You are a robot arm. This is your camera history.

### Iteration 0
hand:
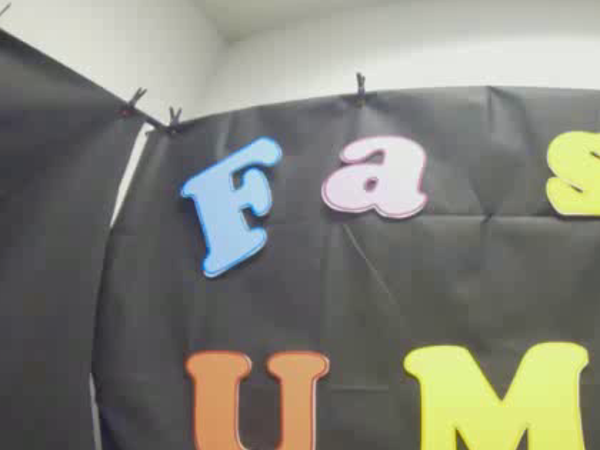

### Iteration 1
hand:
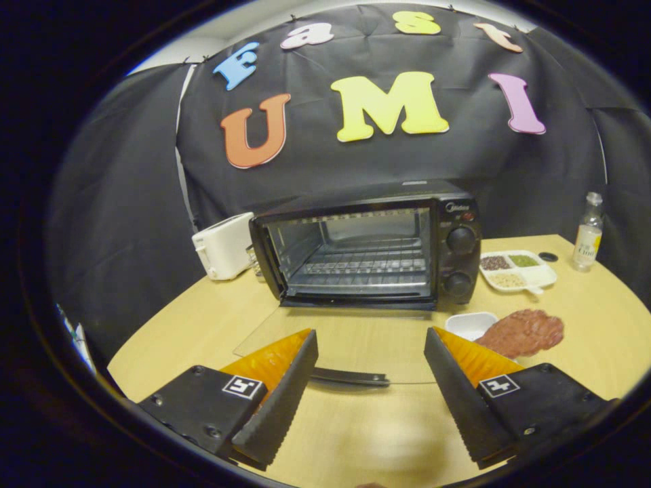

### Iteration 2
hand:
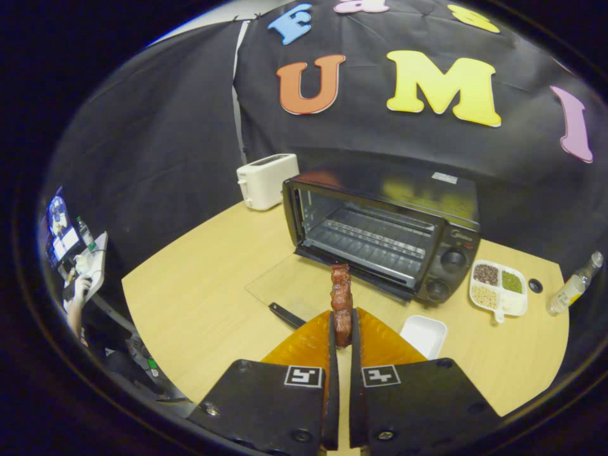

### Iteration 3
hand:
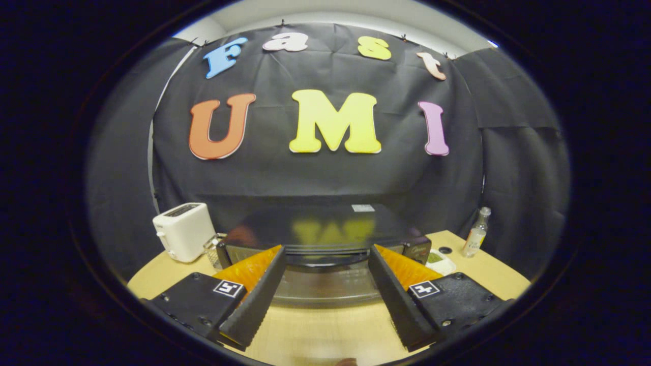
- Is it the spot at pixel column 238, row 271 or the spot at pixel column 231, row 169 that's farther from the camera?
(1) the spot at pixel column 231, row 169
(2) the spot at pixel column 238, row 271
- 1
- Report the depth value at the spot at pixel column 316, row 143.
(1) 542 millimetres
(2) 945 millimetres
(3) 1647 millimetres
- 1
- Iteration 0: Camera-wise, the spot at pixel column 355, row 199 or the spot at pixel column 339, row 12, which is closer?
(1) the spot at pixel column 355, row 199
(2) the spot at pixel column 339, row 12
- 1
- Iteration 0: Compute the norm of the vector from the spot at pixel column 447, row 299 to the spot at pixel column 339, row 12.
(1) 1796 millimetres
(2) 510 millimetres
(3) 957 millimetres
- 1
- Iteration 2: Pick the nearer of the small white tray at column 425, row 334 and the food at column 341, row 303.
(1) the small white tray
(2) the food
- 2
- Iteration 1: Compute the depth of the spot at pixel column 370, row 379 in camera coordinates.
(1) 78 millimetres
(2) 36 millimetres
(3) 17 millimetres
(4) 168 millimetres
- 4
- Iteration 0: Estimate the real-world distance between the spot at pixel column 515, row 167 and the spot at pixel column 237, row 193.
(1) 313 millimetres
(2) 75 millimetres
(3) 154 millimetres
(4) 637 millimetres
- 4
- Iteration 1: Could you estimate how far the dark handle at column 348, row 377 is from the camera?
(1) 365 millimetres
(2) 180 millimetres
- 2
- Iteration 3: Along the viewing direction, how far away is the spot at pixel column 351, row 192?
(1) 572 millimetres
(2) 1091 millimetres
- 1
